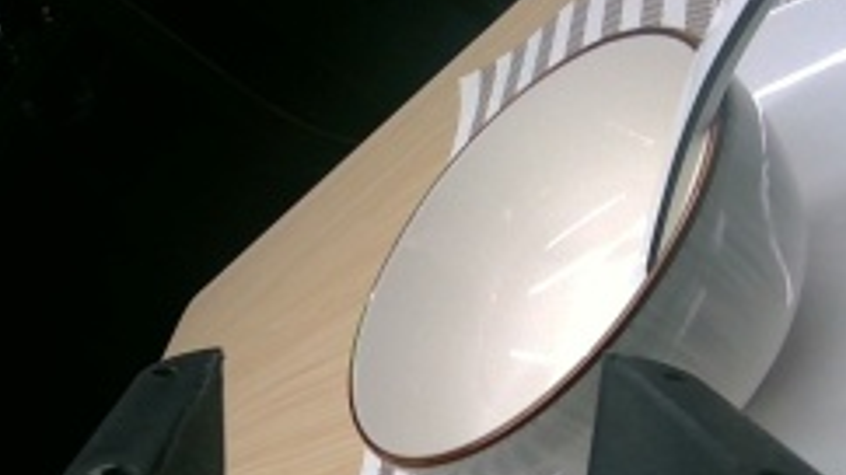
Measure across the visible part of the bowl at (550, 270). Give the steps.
Real span ≈ 9.8 cm
Opposite edges: (408, 470), (762, 117)
Span in the image = √((762 - 408)² + (470 - 117)²) = 500 px
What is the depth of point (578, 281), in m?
0.21
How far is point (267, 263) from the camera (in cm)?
66.3
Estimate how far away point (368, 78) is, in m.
1.66
